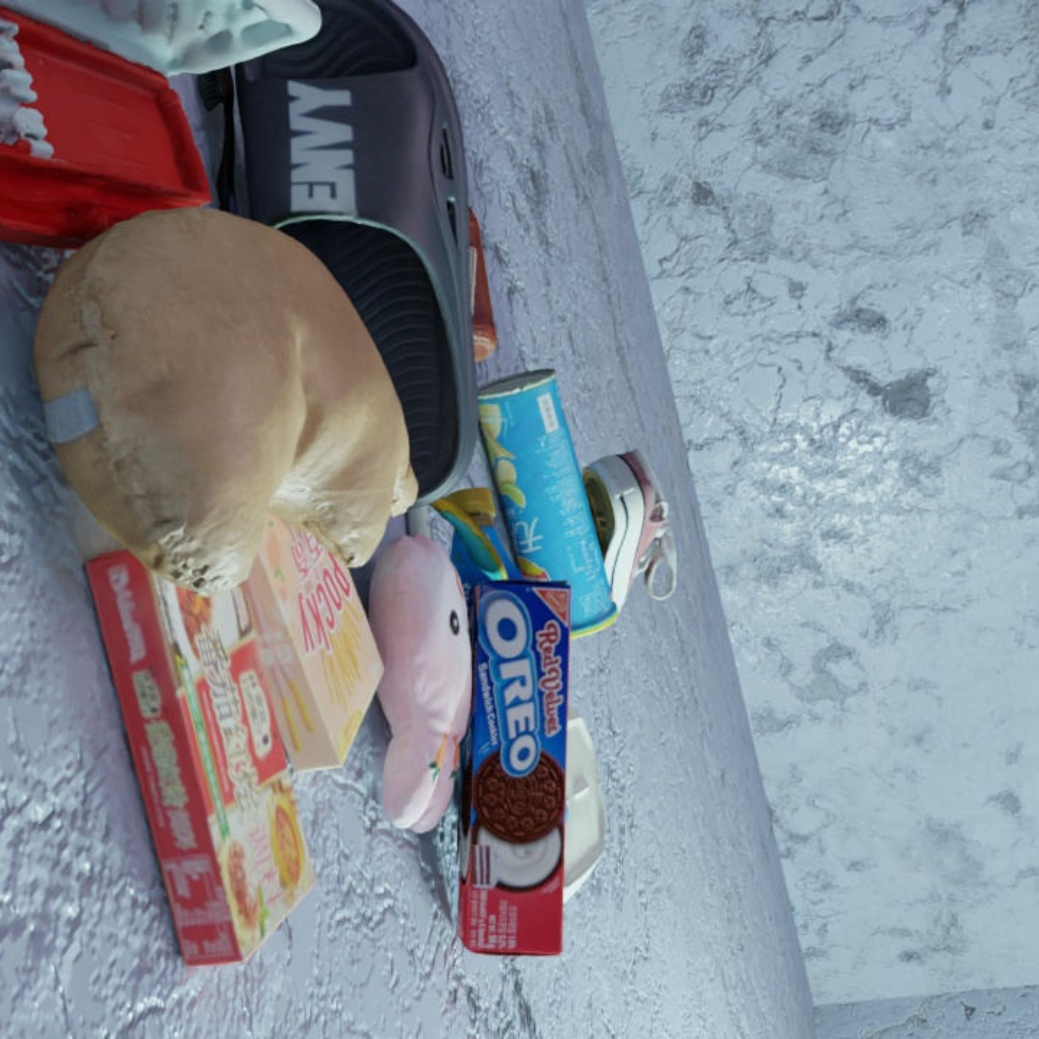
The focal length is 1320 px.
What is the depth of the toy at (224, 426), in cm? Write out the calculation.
Opposite edges: (209, 208), (209, 595)
Real size across the line of sight ≈ 15.0 cm
Apparent size = 595 - 208 = 387 px
Depth = focal length * real size / apparent size = 1320 * 15.0 / 387 = 51.2 cm
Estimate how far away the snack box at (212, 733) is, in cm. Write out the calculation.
Opposite edges: (130, 552), (233, 963)
Real size across the line of sight ≈ 15.9 cm
Apparent size = sqrt((233 - 130)^2 + (963 - 552)^2) = 424 px
Depth = focal length * real size / apparent size = 1320 * 15.9 / 424 = 49.5 cm
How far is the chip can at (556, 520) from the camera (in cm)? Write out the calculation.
Opposite edges: (510, 376), (579, 635)
Real size across the line of sight ≈ 21.7 cm
Apparent size = sqrt((579 - 510)^2 + (635 - 376)^2) = 268 px
Depth = focal length * real size / apparent size = 1320 * 21.7 / 268 = 106.9 cm
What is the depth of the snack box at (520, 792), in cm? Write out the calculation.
Opposite edges: (518, 580), (510, 956)
Real size across the line of sight ≈ 21.4 cm
Apparent size = sqrt((518 - 510)^2 + (956 - 580)^2) = 376 px
Depth = focal length * real size / apparent size = 1320 * 21.4 / 376 = 75.1 cm
